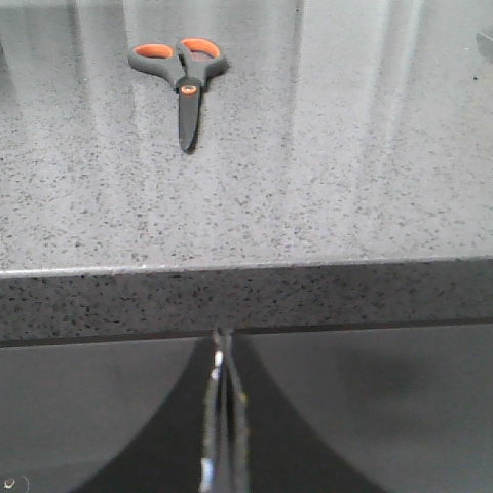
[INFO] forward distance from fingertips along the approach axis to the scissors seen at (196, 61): 12.9 inches
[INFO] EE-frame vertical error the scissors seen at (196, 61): Up 2.4 inches
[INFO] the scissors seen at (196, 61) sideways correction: Left 0.7 inches
